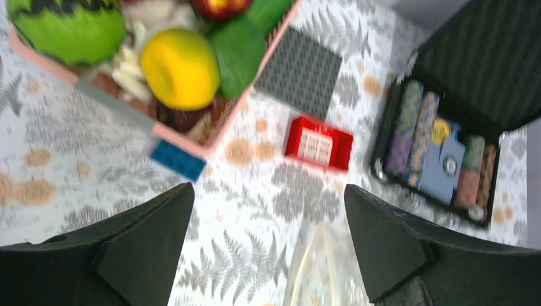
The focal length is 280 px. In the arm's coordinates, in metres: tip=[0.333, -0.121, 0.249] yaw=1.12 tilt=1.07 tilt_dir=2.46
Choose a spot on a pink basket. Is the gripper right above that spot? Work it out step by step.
Pink basket: at (201, 150)
Going straight down, the gripper lands at: (199, 194)
Error right in the picture ≈ -0.011 m
Error up in the picture ≈ 0.046 m
Picture right, in the arm's axes = (cos(yaw), sin(yaw)) = (cos(1.12), sin(1.12)) = (0.436, 0.900)
Picture up, in the arm's axes = (-sin(yaw), cos(yaw)) = (-0.900, 0.436)
Move = error right × picture right + error up × picture up = -0.011 × (0.436, 0.900) + 0.046 × (-0.900, 0.436) = (-0.046, 0.010) m
Target = tip + move = (0.333, -0.121) + (-0.046, 0.010) = (0.287, -0.111) m
Distance to move = √((-0.046)² + 0.010²) = 0.047 m
Lined up (within 0.02 m)? 0.047 ≥ 0.02, so no
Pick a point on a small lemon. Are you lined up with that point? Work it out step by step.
Small lemon: at (179, 62)
Going straight down, the gripper lands at: (199, 194)
Error right in the picture ≈ -0.044 m
Error up in the picture ≈ 0.107 m
Picture right, in the arm's axes = (cos(yaw), sin(yaw)) = (cos(1.12), sin(1.12)) = (0.436, 0.900)
Picture up, in the arm's axes = (-sin(yaw), cos(yaw)) = (-0.900, 0.436)
Move = error right × picture right + error up × picture up = -0.044 × (0.436, 0.900) + 0.107 × (-0.900, 0.436) = (-0.115, 0.007) m
Target = tip + move = (0.333, -0.121) + (-0.115, 0.007) = (0.218, -0.114) m
Distance to move = √((-0.115)² + 0.007²) = 0.115 m
Lined up (within 0.02 m)? 0.115 ≥ 0.02, so no
